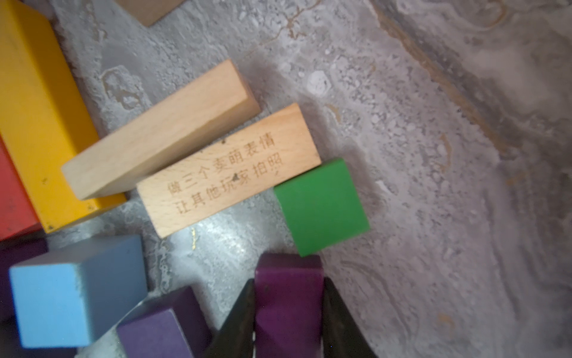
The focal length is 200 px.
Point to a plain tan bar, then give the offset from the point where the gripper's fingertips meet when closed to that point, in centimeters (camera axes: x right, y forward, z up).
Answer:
(160, 130), offset (-4.6, -2.3, 6.6)

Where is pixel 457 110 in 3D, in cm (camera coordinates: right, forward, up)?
(7.5, 8.8, 2.7)

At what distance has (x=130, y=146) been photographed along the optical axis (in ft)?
0.240

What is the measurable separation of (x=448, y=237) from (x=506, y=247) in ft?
0.085

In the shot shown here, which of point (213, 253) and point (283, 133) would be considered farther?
point (213, 253)

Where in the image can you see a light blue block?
(77, 288)

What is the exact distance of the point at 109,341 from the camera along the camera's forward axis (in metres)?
0.108

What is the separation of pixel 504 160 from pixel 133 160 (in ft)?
0.503

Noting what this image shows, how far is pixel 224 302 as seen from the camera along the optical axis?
0.335 ft

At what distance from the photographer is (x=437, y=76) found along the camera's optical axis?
0.287 feet

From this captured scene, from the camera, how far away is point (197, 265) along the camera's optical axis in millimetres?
102

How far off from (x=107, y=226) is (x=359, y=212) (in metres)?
0.123

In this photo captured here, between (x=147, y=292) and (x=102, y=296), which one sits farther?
(x=147, y=292)

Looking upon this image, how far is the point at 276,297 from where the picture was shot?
0.278ft

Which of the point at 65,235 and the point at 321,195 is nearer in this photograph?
the point at 321,195

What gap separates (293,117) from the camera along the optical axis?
0.078m

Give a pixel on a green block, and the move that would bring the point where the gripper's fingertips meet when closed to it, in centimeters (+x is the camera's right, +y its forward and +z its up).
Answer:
(321, 205), offset (1.4, -1.5, 3.9)

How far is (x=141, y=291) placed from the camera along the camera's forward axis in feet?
0.323

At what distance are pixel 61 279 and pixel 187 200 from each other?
0.163 ft

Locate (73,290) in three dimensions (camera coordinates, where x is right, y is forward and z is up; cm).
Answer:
(-7.7, 7.3, -3.9)
